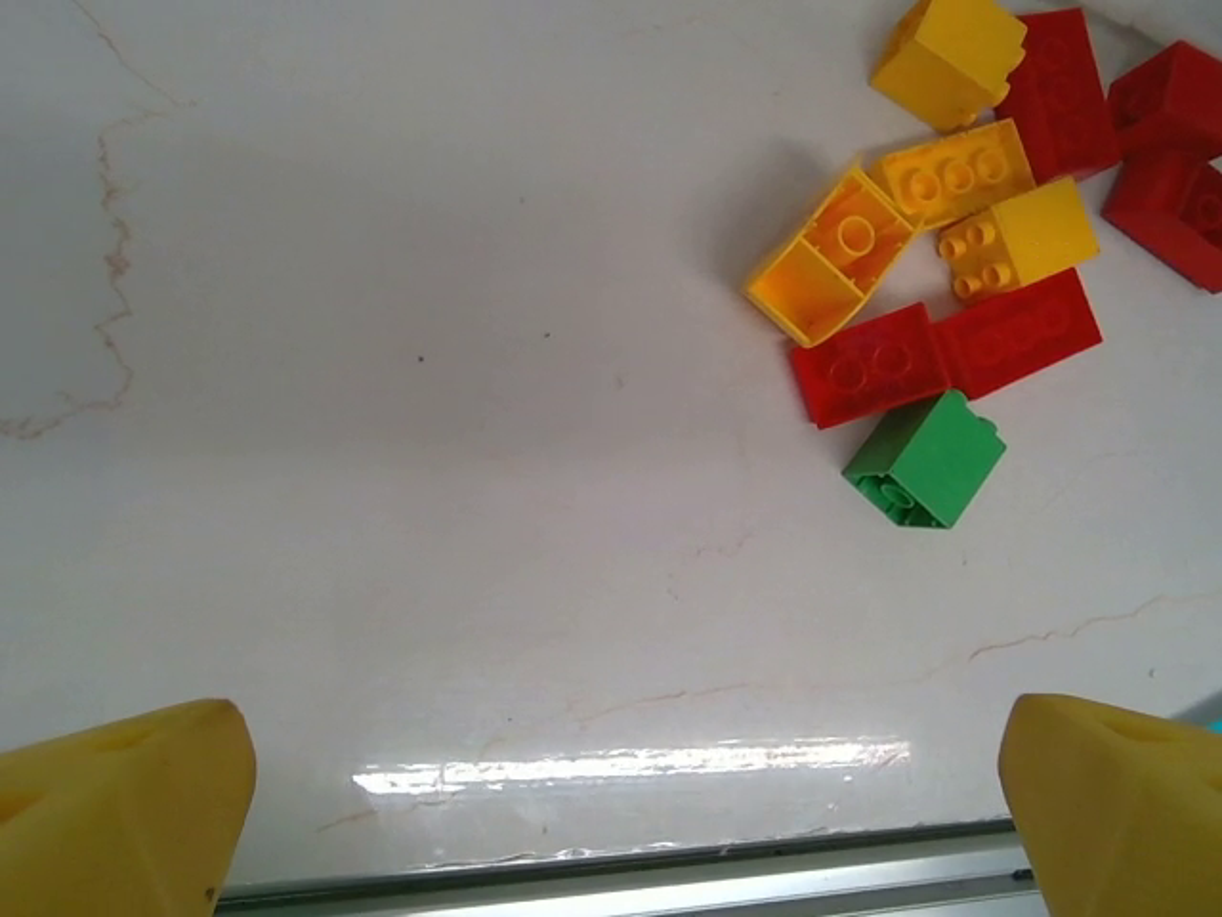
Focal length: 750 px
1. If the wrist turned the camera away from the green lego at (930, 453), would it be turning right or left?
left
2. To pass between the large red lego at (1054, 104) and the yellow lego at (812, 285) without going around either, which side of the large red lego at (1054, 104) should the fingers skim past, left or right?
left
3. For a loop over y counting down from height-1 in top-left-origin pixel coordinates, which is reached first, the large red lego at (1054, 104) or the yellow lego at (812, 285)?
the yellow lego
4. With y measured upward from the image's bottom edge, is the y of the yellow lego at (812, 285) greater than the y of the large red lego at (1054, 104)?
no
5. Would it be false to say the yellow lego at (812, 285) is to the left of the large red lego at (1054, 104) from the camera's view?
no
